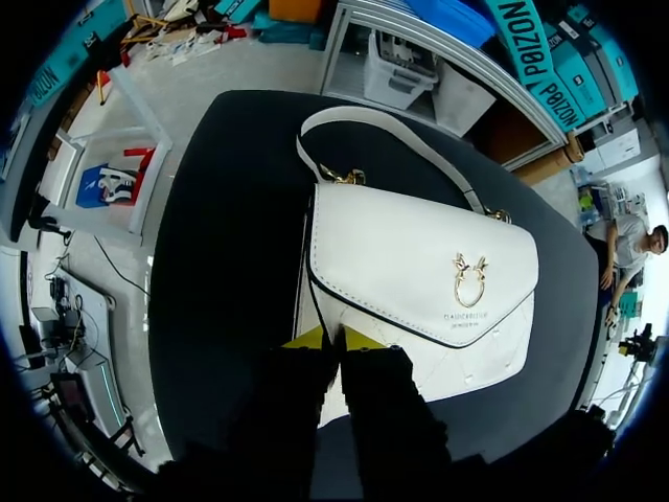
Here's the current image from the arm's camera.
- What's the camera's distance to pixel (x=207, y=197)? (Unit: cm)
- 13.9 centimetres
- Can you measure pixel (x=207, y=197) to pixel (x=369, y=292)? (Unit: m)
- 0.128 metres
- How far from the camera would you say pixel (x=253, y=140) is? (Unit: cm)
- 15.1 centimetres
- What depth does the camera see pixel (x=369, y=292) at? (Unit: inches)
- 4.4 inches
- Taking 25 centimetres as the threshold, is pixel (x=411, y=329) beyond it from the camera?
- no
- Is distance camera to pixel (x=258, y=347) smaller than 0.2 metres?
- yes
